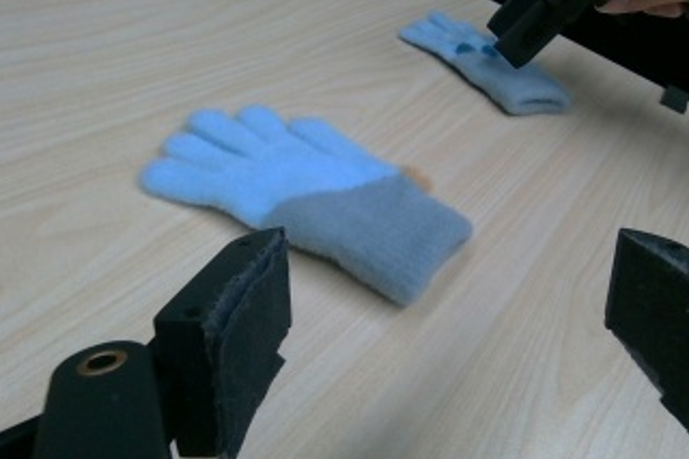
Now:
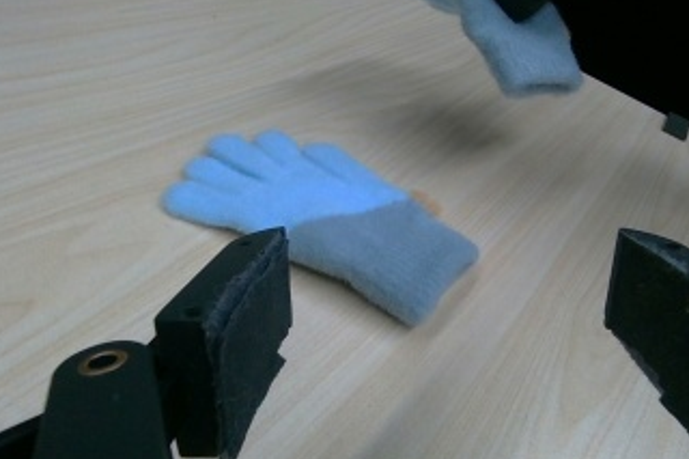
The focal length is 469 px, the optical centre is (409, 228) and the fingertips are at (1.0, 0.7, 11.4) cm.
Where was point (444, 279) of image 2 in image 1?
[437, 256]
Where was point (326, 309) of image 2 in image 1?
[313, 289]
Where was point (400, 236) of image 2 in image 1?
[390, 213]
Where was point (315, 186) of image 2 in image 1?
[301, 162]
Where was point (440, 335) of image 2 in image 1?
[433, 313]
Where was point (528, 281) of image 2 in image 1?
[524, 256]
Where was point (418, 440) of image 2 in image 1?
[411, 423]
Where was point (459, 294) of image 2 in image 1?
[453, 271]
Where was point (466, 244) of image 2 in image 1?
[459, 220]
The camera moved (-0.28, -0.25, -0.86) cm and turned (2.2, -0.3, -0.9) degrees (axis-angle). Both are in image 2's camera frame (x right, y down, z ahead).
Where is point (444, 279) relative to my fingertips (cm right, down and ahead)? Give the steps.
In image 1: (437, 256)
Lens distortion: small
Corrected for the turn = (437, 256) rotated by (-2.2, 0.3, 0.9) degrees = (439, 275)
Parallax in x = 439 - 444 = -5 px, too small to triangulate
Estimated depth ≈ 19.0 cm
Right of the camera = (x - centre x) · depth / focal length = (444 - 409) · 19.0 / 469 = 1.4 cm
Down from the camera = (y - centre y) · depth / focal length = (279 - 228) · 19.0 / 469 = 2.1 cm
Offset = (right, down, depth) - fingertips = (1.4, 2.1, 19.0) - (1.0, 0.7, 11.4) = (0.4, 1.4, 7.6) cm
Is that point where the fingertips would close? no
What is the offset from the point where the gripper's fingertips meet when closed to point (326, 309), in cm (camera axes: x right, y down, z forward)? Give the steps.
In image 1: (313, 289)
Lens distortion: small
Corrected for the turn = (313, 289) rotated by (-2.2, 0.3, 0.9) degrees = (314, 306)
Parallax in x = 314 - 326 = -12 px
Pixels from centre = 314 - 409 = -95 px
Depth = (focal length · move right - pixels from centre · move ahead) / parallax = (469 · (-0.28) - (-95) · (-0.86)) / (-12) = (-131.32 - 81.7) / (-12) = -213.02 / (-12) = 17.8 cm
Right of the camera = (x - centre x) · depth / focal length = (326 - 409) · 17.8 / 469 = -3.2 cm
Down from the camera = (y - centre y) · depth / focal length = (309 - 228) · 17.8 / 469 = 3.1 cm
Offset = (right, down, depth) - fingertips = (-3.2, 3.1, 17.8) - (1.0, 0.7, 11.4) = (-4.2, 2.4, 6.4) cm
Is that point where the fingertips would close? no
